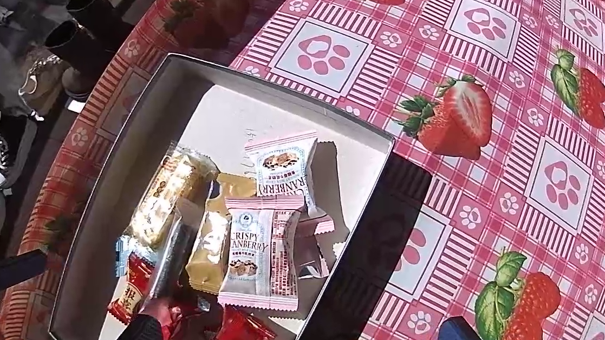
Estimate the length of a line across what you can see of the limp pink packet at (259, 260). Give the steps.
True size ≈ 8.0 cm
Edges: (257, 307), (264, 197)
Size in pixels = sqrt((264 - 257)^2 + (307 - 197)^2) = 110 px
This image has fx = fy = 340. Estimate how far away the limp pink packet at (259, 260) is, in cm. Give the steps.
Depth = focal length * true size / size in pixels = 340 * 8.0 / 110 = 24.7 cm
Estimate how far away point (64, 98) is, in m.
0.777
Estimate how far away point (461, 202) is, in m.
0.250
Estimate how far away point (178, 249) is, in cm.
24.5
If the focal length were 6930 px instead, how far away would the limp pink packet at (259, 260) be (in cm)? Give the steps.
Depth = focal length * true size / size in pixels = 6930 * 8.0 / 110 = 504.0 cm
